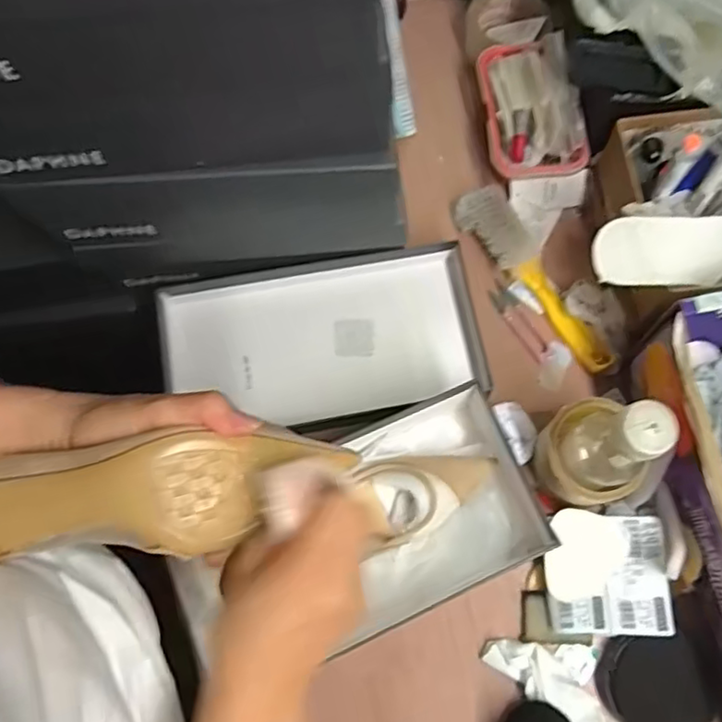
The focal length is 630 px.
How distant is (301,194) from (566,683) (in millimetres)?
468

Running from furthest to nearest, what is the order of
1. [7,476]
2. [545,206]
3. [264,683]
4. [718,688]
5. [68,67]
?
[545,206], [718,688], [68,67], [7,476], [264,683]

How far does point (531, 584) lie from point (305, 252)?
0.377 meters

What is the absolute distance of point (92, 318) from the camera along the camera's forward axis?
74.7 cm

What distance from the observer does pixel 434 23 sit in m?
0.780

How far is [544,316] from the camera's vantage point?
0.642 meters

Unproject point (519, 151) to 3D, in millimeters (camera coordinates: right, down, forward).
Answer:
(174, -224, 670)

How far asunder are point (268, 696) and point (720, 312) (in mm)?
423

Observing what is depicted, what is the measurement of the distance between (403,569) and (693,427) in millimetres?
272

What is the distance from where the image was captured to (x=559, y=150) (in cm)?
65.9

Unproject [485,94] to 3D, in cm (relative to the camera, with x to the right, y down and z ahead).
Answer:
(13.6, -28.1, 66.7)

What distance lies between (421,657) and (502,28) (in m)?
0.695

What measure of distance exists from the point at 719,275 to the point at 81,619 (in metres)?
0.556

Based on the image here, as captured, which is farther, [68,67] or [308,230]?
[308,230]

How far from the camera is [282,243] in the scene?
0.604 m

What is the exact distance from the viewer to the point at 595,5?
578 mm

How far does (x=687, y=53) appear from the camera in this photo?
0.568 m

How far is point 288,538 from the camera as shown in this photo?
0.331 m

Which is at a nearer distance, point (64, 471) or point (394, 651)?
point (64, 471)

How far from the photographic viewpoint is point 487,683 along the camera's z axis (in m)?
0.530

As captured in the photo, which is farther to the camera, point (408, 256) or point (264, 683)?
point (408, 256)

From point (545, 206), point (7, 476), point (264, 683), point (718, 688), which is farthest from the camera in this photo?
point (545, 206)

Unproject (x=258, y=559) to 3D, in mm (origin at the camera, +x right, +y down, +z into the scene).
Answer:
(-52, 105, 335)
